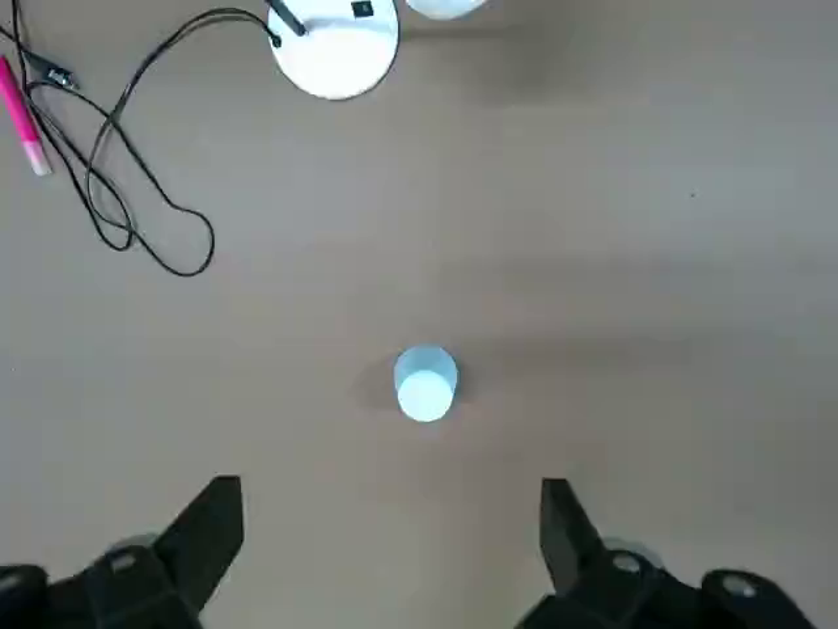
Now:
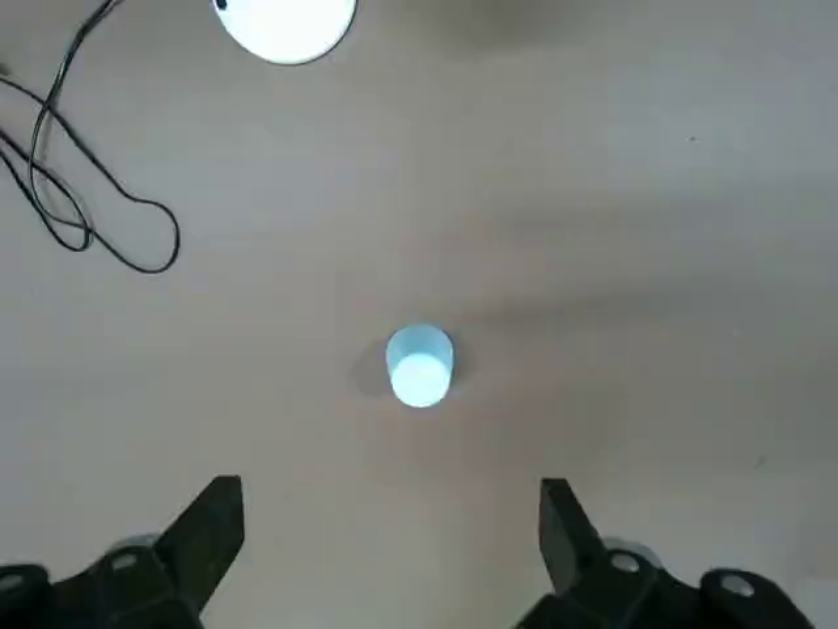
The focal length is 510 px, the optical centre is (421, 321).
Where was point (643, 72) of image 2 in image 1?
[650, 133]
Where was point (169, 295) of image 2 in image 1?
[198, 298]
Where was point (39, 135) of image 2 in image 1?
[100, 144]
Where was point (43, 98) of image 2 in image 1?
[108, 112]
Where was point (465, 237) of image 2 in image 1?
[477, 268]
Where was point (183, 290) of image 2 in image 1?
[212, 294]
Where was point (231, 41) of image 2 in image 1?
[282, 76]
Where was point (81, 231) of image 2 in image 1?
[126, 232]
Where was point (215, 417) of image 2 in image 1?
[227, 416]
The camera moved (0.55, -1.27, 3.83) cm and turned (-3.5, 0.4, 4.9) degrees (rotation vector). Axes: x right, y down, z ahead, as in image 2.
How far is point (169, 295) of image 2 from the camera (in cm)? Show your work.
Match in image 1: (198, 298)
Lens distortion: small
Corrected for the turn = (198, 298) rotated by (3.5, -0.4, -4.9) degrees = (190, 286)
Shift in x = 190 - 169 = 21 px
Pixels from centre = 190 - 421 = -231 px
Depth = (focal length * move right - pixels from centre * move ahead) / shift = (510 * 0.55 - (-231) * 3.83) / 21 = (280.5 - (-884.73)) / 21 = 1165.23 / 21 = 55.5 cm
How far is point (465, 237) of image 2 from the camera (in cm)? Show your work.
Match in image 1: (477, 268)
Lens distortion: small
Corrected for the turn = (477, 268) rotated by (3.5, -0.4, -4.9) degrees = (468, 232)
Shift in y = 232 - 237 = -5 px, too small to triangulate
Depth ≈ 54.7 cm
